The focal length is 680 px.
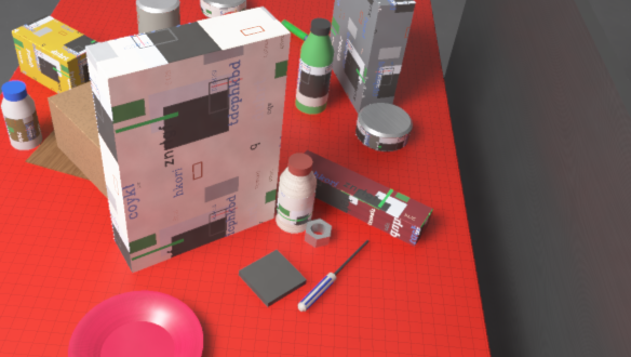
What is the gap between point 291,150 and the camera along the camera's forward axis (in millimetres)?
1017

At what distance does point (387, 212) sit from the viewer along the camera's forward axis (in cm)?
89.3

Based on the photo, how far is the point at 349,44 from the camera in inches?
42.95

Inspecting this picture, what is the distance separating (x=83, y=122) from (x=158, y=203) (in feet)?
0.62

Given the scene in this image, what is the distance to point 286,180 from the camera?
849mm

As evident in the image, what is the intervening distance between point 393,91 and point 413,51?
0.20m

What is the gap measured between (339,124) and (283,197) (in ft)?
0.82

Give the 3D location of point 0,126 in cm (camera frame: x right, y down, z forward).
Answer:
(-45.9, -7.6, 99.0)

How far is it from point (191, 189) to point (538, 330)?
1.589 feet

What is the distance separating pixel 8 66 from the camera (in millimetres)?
2178

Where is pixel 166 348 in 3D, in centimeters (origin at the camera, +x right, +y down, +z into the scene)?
(-16.4, 18.8, 75.0)

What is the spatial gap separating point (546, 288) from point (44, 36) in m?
0.81

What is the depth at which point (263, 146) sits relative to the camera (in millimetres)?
808

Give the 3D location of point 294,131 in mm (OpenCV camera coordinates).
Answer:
(-33, -73, 1051)

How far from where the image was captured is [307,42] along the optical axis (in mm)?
1016

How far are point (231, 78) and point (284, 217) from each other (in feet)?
0.78

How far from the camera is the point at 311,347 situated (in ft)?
2.54

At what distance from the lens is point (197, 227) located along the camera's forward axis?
83.6 centimetres
